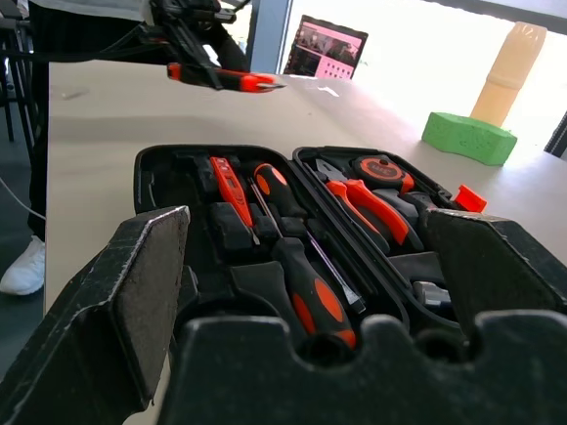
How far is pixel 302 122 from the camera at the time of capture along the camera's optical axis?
0.639 metres

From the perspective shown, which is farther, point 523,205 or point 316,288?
point 523,205

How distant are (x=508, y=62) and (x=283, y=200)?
47.6cm

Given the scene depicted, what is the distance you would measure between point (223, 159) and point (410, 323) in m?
0.215

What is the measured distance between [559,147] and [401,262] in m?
0.707

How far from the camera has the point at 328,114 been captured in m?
0.706

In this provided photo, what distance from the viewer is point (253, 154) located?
1.235 ft

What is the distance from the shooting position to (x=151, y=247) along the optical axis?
0.074 m

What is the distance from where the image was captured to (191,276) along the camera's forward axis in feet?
0.758

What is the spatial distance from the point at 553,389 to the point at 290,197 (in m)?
0.282

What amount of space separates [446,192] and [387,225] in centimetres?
11.0

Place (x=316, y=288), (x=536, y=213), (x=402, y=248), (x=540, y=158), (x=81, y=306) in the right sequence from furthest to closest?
(x=540, y=158)
(x=536, y=213)
(x=402, y=248)
(x=316, y=288)
(x=81, y=306)

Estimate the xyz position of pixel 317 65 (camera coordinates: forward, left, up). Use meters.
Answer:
(1.226, -0.108, 0.472)

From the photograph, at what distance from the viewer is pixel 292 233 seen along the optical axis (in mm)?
286

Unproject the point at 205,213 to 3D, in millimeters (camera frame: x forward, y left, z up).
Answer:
(304, 61, 0)

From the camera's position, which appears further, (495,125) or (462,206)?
(495,125)

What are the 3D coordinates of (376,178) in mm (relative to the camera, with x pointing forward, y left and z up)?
(395, -95, 36)

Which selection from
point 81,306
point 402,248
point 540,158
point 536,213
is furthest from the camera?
point 540,158

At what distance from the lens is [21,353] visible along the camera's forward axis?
0.189 ft

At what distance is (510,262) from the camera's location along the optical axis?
69 mm

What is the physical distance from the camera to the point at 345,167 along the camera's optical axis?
1.355 feet

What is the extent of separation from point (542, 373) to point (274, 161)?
0.344m

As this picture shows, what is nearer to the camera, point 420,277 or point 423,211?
point 420,277
